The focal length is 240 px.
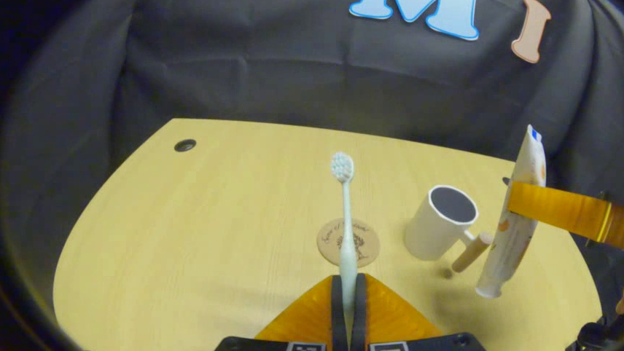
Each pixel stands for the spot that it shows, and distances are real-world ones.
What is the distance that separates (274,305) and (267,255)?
87mm

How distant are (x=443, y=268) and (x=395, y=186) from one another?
0.789 feet

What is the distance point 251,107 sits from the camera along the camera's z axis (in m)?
0.799

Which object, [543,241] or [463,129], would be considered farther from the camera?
[463,129]

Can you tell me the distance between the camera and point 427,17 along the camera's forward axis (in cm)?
50.8

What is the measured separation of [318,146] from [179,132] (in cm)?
45.0

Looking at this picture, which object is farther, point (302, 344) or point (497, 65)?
point (497, 65)

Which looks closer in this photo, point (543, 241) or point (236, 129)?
point (543, 241)

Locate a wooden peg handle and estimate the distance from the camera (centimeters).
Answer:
[472,253], 25.0 centimeters

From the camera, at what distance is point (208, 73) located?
0.721 m

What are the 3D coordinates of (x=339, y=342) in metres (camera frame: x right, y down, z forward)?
(0.007, 0.070, 0.065)

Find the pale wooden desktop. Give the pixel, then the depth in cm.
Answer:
(187, 257), 30.8 cm

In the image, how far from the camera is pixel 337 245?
34.6 centimetres

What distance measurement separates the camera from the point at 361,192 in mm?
471

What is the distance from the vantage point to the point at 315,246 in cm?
34.4

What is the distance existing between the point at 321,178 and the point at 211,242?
0.276m

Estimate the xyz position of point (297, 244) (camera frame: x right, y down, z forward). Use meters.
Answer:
(-0.025, 0.119, 0.345)

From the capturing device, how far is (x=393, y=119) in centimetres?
76.6

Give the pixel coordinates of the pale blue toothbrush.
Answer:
(345,221)

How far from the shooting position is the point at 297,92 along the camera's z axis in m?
0.750
